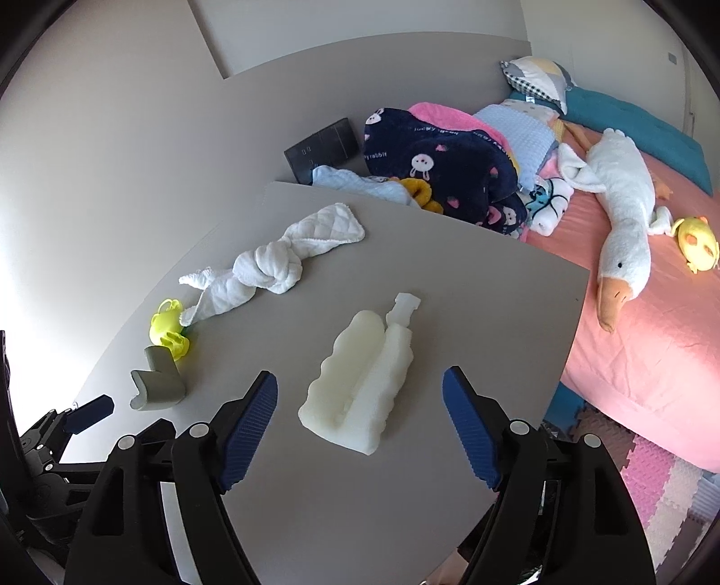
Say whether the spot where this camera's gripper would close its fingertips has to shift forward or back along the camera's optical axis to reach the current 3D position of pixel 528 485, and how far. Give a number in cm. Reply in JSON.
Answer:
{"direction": "back", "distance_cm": 8.0}

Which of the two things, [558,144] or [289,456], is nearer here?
[289,456]

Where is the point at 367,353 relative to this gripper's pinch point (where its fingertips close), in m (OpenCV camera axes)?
(0.004, -0.006, 0.039)

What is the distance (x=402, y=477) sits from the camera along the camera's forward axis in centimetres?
14.2

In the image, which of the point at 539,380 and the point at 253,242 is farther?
the point at 253,242

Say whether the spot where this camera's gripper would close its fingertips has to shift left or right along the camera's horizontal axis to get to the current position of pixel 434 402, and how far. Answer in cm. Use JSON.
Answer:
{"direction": "right", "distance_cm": 4.7}

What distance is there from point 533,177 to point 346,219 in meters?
0.54

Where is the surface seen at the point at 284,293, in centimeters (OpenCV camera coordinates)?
(-7.3, -0.9, 26.2)

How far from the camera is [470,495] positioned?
0.12 metres

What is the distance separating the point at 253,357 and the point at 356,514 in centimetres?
15.4

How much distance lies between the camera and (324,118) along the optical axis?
465 mm

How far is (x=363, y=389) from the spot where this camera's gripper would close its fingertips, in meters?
0.03

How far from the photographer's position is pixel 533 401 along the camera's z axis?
0.14 meters

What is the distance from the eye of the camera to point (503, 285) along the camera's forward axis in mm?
201

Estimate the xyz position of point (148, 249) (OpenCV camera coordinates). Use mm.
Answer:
(-332, -83, 336)

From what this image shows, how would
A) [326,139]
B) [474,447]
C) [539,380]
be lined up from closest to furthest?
[474,447] < [539,380] < [326,139]

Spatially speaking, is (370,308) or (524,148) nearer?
(370,308)

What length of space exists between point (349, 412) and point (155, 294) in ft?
1.25

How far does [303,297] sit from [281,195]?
235mm

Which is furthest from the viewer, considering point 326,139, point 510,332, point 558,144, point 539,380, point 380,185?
point 558,144

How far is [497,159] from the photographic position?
36.9 cm

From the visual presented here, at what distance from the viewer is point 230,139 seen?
35.9 centimetres

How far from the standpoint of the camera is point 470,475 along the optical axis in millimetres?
131

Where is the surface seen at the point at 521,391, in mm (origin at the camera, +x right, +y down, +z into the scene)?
(105, 58, 151)

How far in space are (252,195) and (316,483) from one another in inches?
17.82

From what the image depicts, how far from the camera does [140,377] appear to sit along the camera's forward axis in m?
0.17

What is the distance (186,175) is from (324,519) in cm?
46.2
